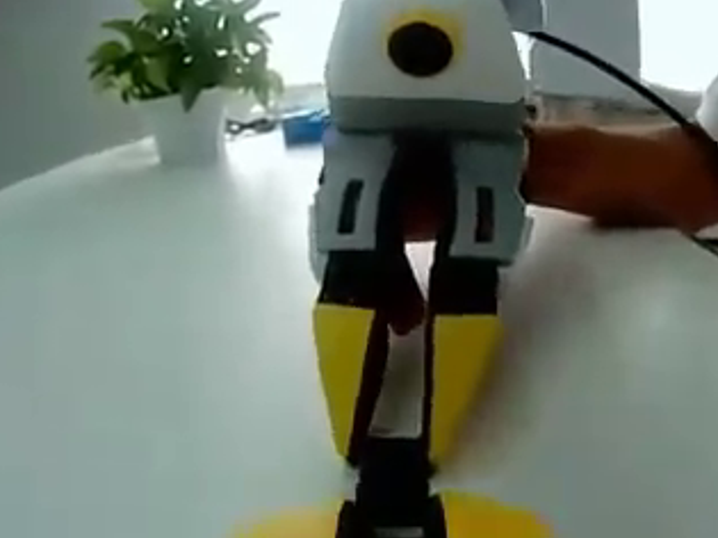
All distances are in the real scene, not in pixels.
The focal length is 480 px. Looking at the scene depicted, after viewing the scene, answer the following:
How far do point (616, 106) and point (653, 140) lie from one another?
2.063 m

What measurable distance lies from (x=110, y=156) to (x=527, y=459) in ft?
4.187

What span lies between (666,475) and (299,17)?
2.382 m

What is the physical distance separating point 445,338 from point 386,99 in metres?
0.097

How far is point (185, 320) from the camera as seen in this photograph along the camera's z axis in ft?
0.820

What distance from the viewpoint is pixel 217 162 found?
30.54 inches

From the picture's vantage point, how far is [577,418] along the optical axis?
157mm

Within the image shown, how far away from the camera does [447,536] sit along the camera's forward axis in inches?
3.24

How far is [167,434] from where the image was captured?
0.163m

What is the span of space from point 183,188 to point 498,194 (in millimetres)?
502

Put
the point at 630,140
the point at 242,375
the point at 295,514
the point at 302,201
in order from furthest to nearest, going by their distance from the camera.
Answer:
the point at 302,201
the point at 630,140
the point at 242,375
the point at 295,514

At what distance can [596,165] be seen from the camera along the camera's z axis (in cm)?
30.5

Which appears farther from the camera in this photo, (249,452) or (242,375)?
(242,375)

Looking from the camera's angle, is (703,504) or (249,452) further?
(249,452)

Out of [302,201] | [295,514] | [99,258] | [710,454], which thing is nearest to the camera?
[295,514]

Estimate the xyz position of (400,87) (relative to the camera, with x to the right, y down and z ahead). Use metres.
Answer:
(0.016, -0.071, 0.180)

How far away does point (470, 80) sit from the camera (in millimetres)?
175

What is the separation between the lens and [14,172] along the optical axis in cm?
210.1

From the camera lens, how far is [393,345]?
0.215 meters

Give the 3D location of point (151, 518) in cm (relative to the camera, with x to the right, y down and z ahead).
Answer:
(-6.5, 7.7, 12.6)

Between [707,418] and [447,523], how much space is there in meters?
0.126

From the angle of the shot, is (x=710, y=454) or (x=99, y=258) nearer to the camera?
(x=710, y=454)

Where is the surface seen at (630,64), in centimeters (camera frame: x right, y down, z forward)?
(132.1, -101.2, 195.4)
